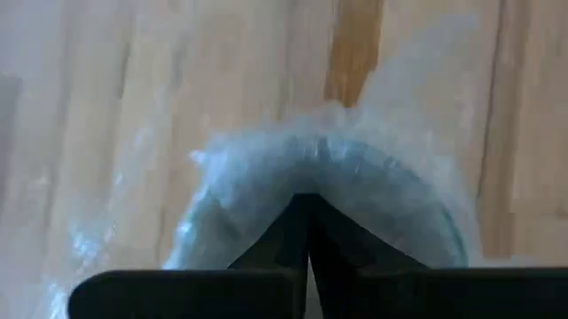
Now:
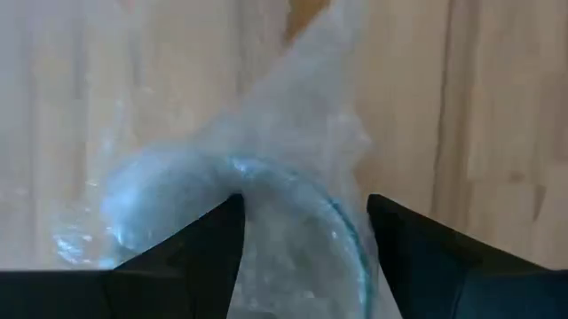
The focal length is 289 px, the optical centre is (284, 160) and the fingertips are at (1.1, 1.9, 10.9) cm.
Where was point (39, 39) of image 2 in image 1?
[85, 39]
